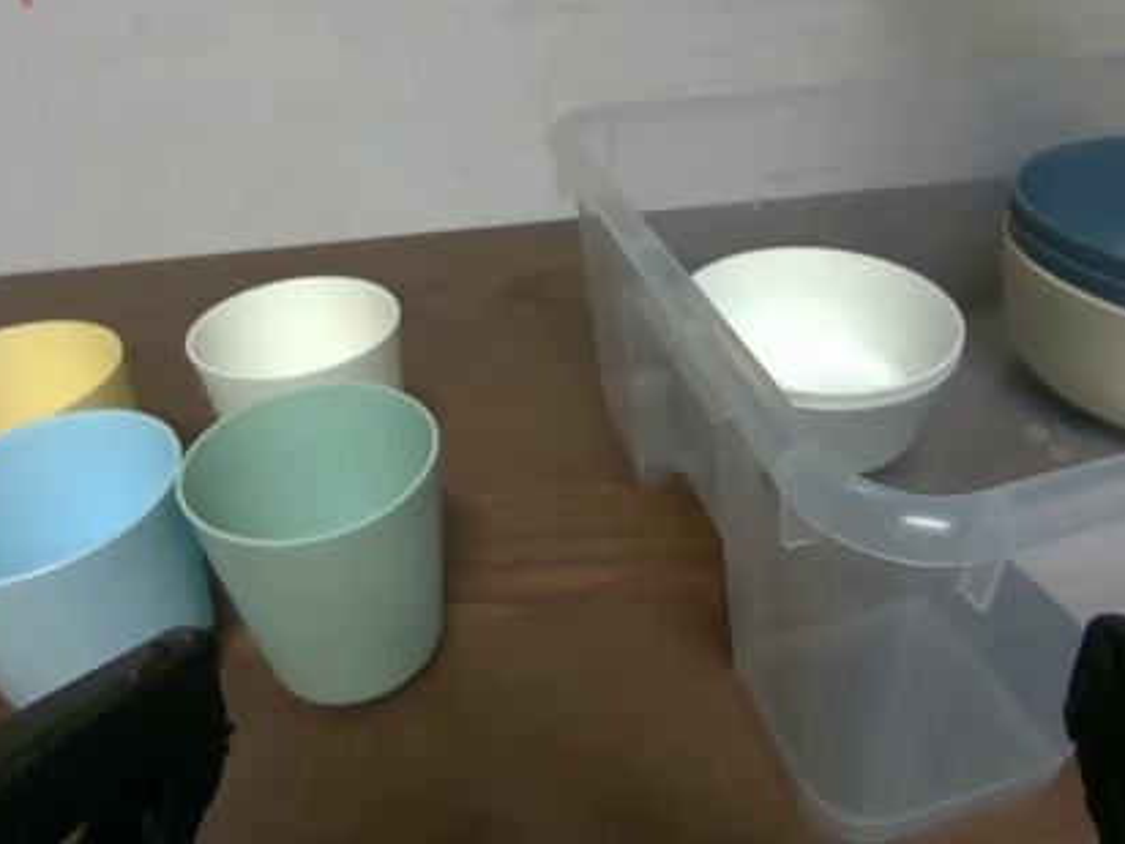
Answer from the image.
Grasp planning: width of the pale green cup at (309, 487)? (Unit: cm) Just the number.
6.6

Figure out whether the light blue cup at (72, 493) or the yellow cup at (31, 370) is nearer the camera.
light blue cup

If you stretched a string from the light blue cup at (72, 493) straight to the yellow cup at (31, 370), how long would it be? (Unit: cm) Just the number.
7.6

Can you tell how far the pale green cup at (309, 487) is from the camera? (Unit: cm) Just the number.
31.0

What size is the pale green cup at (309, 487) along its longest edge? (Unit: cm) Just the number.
10.1

